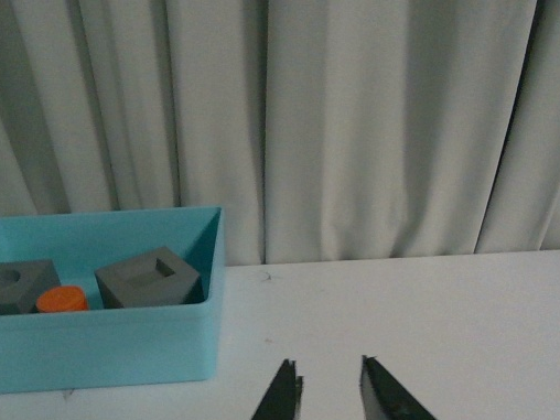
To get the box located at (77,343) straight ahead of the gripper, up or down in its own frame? Go down.
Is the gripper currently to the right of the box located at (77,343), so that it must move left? yes
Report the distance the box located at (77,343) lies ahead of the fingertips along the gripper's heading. The box located at (77,343): 25.0 centimetres.
